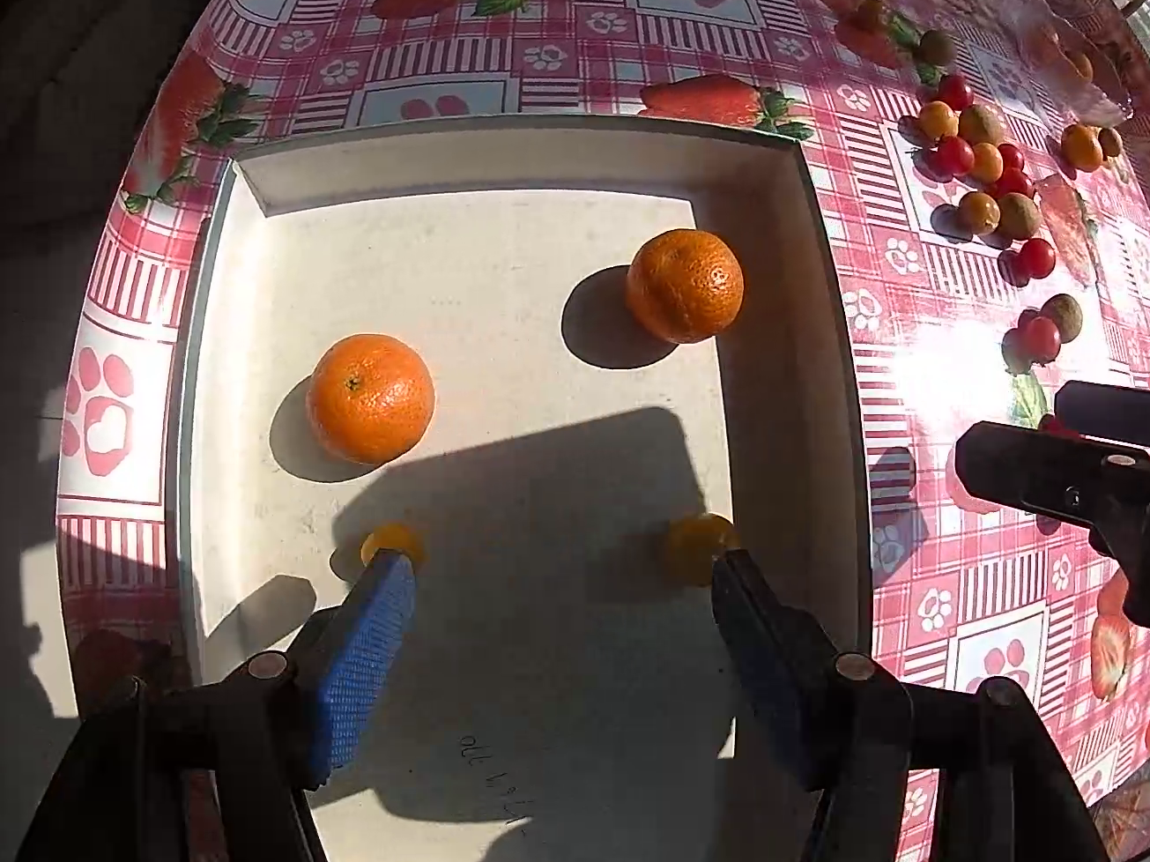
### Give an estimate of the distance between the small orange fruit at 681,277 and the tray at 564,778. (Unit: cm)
Estimated: 17.1 cm.

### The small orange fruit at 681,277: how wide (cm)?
3.7 cm or so.

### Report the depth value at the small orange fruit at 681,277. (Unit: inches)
About 6.2 in from the camera.

